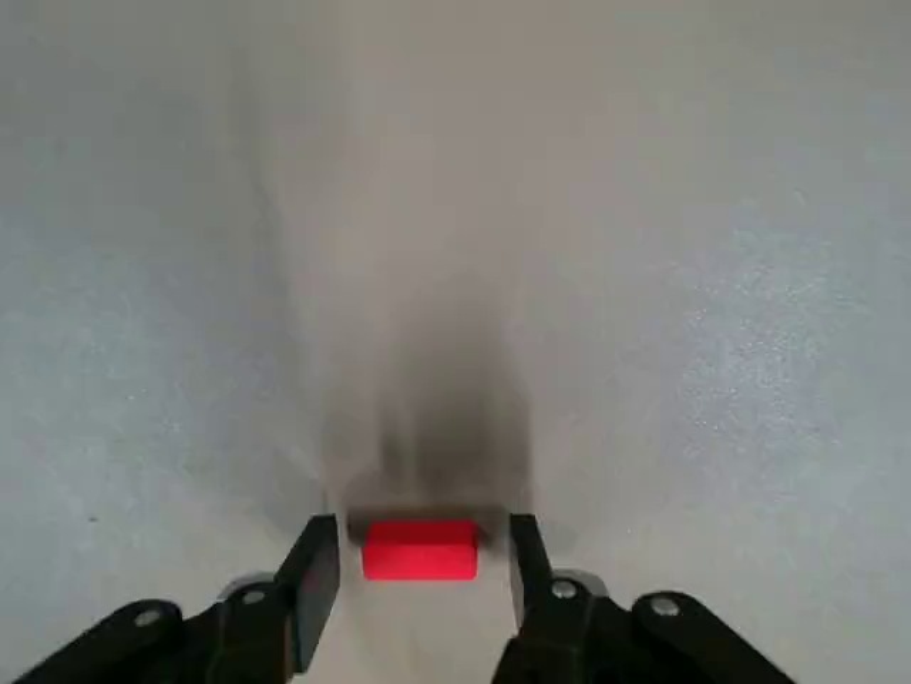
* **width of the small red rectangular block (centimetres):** 1.6
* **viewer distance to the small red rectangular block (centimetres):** 15.2
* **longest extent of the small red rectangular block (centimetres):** 3.1
